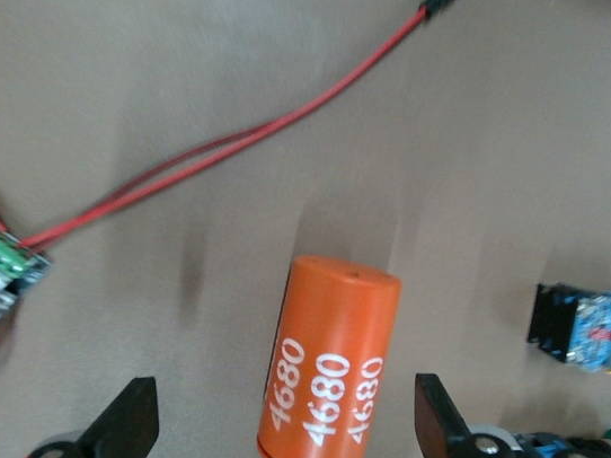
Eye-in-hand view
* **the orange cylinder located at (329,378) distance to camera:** 6.3 inches.
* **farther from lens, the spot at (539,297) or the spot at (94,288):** The spot at (539,297).
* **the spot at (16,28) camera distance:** 6.4 inches.
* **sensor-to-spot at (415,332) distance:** 8.4 inches.
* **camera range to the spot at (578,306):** 7.8 inches.
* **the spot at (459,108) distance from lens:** 8.0 inches.
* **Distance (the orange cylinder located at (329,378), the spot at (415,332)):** 2.7 inches.
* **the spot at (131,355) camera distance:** 7.3 inches.
